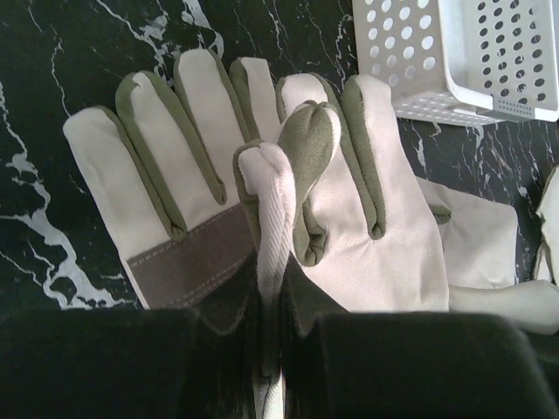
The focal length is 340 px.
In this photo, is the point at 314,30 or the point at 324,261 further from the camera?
the point at 314,30

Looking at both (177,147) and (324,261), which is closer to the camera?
(324,261)

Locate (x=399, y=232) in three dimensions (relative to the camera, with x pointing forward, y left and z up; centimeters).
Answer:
(16.8, -6.2, -1.0)

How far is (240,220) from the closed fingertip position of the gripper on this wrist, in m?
0.081

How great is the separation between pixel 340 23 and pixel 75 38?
0.210 m

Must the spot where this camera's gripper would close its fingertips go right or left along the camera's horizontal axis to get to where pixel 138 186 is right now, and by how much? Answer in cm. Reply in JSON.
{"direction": "left", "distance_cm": 7.2}

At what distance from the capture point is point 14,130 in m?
0.166

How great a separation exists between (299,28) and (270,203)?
0.718ft

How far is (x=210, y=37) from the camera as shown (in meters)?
0.226

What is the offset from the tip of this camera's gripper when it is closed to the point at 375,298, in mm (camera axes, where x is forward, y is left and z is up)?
(18, -51, -23)

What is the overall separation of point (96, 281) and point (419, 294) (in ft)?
0.556

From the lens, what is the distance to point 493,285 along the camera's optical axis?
1.330 ft

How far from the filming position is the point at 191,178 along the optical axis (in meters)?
0.204

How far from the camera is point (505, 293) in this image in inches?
6.56

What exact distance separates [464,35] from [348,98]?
33.6 centimetres

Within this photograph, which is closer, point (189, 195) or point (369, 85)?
point (369, 85)

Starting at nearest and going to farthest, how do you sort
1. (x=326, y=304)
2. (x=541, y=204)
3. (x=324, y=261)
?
(x=326, y=304) < (x=324, y=261) < (x=541, y=204)

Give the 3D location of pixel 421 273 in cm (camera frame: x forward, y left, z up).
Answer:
(17.2, -7.5, -3.1)

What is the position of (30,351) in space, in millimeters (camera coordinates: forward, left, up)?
(32, 23, -13)

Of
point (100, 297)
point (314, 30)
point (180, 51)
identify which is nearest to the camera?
point (100, 297)

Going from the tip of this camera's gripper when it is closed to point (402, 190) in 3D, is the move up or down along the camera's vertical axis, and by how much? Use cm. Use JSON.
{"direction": "up", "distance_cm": 2.9}

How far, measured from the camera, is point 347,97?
16.4cm

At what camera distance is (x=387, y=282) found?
0.552ft

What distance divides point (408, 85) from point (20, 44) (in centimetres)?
24.4

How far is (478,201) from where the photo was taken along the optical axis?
1.299ft

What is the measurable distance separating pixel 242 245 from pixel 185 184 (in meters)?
0.057

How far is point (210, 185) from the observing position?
211mm
